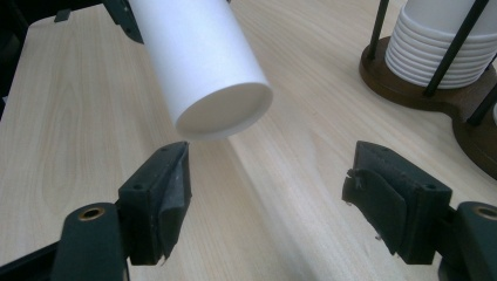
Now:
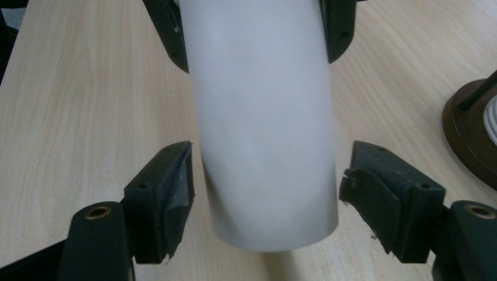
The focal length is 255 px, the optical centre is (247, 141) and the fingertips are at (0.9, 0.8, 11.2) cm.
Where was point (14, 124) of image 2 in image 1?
[14, 146]
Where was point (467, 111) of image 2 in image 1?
[373, 60]
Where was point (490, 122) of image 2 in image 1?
[390, 62]
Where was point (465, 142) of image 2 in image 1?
[379, 81]
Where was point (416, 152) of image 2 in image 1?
[343, 96]
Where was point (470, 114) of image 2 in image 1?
[376, 61]
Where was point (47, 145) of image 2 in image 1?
[44, 156]
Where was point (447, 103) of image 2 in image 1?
[361, 60]
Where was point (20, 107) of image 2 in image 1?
[18, 133]
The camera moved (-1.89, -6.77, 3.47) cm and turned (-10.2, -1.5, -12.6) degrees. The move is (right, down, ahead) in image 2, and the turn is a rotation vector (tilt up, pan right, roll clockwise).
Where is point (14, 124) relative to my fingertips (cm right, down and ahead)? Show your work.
Match in image 1: (14, 146)
Lens distortion: small
Corrected for the turn = (14, 146) rotated by (10.2, 1.5, 12.6) degrees = (29, 50)
Parallax in y = 50 - 124 = -74 px
Pixels from centre = 50 - 141 = -91 px
Depth = (focal length * move down - pixels from centre * move ahead) / parallax = (255 * (-6.77) - (-91) * 3.47) / (-74) = (-1726.35 - (-315.77)) / (-74) = -1410.58 / (-74) = 19.1 cm
Right of the camera ~ -17.6 cm
Down from the camera ~ -1.3 cm
Offset = (right, down, depth) - fingertips = (-17.6, -1.3, 19.1) - (0.9, 0.8, 11.2) = (-18.5, -2.1, 7.9) cm
Between the fingers? no
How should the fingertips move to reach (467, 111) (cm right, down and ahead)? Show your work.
Match in image 1: (373, 60)
Lens distortion: small
Corrected for the turn = (373, 60) rotated by (10.2, 1.5, 12.6) degrees = (411, 39)
Parallax in y = 39 - 111 = -72 px
Pixels from centre = 39 - 141 = -102 px
Depth = (focal length * move down - pixels from centre * move ahead) / parallax = (255 * (-6.77) - (-102) * 3.47) / (-72) = (-1726.35 - (-353.94)) / (-72) = -1372.41 / (-72) = 19.1 cm
Right of the camera = (x - centre x) * depth / focal length = (467 - 247) * 19.1 / 255 = 16.5 cm
Down from the camera = (y - centre y) * depth / focal length = (111 - 141) * 19.1 / 255 = -2.2 cm
Offset = (right, down, depth) - fingertips = (16.5, -2.2, 19.1) - (0.9, 0.8, 11.2) = (15.6, -3.0, 7.9) cm
Between the fingers? no
